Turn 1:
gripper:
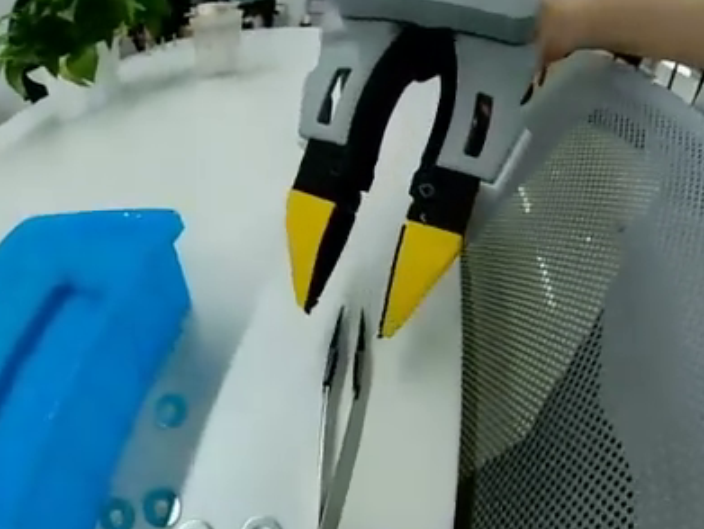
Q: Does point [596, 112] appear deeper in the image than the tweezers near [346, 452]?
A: yes
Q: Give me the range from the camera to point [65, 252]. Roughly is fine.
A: 17 cm
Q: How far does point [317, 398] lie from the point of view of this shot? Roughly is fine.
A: 15 cm
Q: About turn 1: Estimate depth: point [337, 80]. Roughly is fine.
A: 14 cm
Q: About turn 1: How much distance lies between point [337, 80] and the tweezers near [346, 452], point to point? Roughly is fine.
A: 15 cm
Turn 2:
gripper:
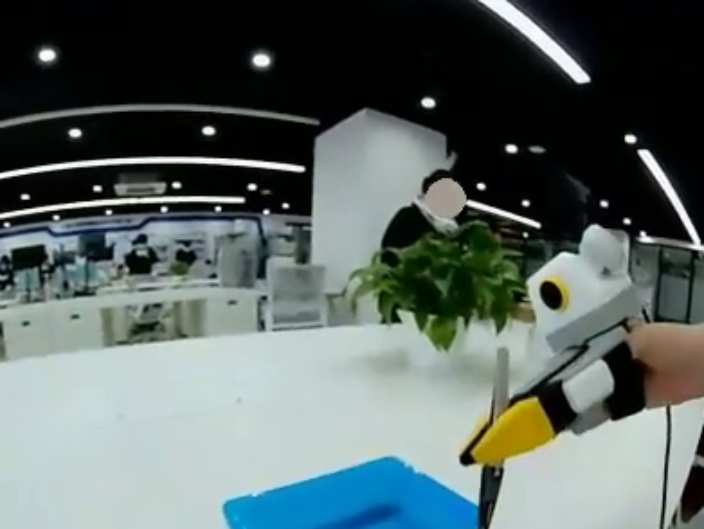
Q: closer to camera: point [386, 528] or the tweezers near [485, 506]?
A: the tweezers near [485, 506]
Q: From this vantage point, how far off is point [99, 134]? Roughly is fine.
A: 356 cm
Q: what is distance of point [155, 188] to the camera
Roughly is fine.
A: 477 cm
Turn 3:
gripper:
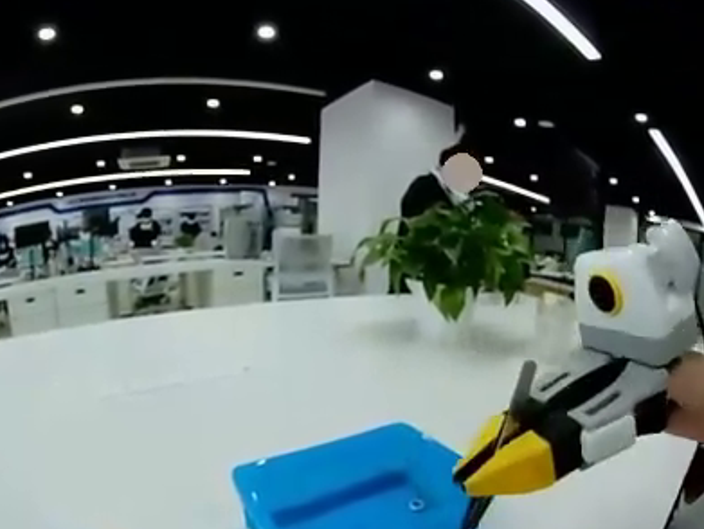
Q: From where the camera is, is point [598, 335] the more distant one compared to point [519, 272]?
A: no
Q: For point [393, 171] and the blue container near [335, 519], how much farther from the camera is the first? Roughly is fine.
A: 308 cm
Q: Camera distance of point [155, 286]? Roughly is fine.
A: 406 cm
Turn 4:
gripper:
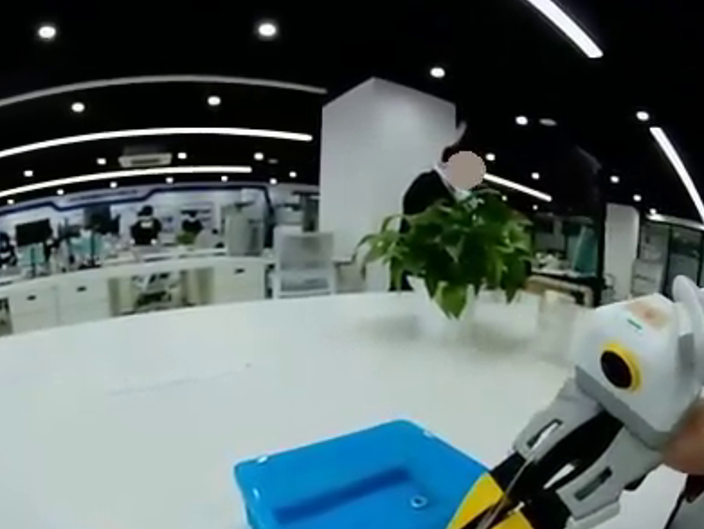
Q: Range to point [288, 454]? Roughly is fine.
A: 26 cm
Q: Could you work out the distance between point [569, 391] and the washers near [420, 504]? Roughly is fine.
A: 16 cm
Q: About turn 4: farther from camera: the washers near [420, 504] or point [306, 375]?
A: point [306, 375]
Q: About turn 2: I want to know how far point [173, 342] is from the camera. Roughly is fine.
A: 102 cm
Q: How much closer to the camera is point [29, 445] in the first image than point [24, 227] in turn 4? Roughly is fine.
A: 360 cm
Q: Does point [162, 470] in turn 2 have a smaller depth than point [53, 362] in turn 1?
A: no
